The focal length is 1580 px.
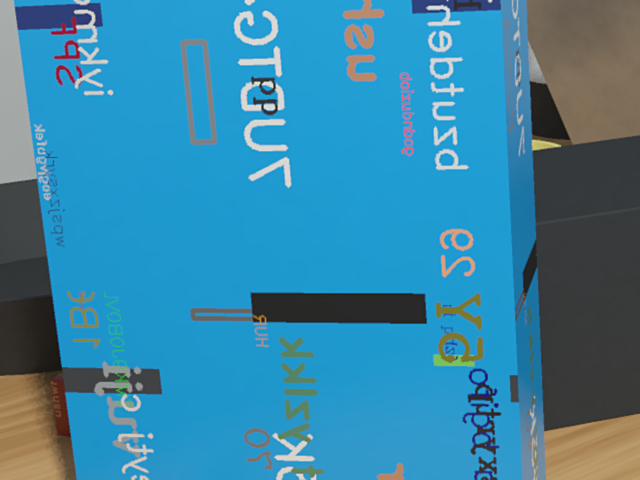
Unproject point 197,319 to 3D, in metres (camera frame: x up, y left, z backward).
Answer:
(-0.026, 0.041, -0.526)

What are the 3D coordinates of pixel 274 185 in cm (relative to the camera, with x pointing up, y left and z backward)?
(1.7, 1.5, -50.5)

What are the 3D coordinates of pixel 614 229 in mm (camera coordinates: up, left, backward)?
(4, -117, -626)

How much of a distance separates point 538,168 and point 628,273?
0.09 metres

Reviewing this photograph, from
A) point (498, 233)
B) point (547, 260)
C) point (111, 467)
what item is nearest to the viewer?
point (498, 233)

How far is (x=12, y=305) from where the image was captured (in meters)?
0.72

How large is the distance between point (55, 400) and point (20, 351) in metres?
0.08

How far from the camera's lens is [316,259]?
509mm

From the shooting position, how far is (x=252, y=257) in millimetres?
514

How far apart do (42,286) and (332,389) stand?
1.269 ft

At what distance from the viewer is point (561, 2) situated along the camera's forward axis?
0.95 metres

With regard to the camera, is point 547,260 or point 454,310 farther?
point 547,260

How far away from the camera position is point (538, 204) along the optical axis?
64.2cm

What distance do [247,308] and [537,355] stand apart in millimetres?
107

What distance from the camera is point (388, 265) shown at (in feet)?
1.65

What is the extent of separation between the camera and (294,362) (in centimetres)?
52.2

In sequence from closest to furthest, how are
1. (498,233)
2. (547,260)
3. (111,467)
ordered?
(498,233), (111,467), (547,260)

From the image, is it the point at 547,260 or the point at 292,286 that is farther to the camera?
the point at 547,260

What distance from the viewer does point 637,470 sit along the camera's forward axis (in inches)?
23.63

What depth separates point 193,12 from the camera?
49.5 centimetres

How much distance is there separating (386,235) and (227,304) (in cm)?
6.0

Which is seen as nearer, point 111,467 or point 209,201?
point 209,201

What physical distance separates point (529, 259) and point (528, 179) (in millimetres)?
27
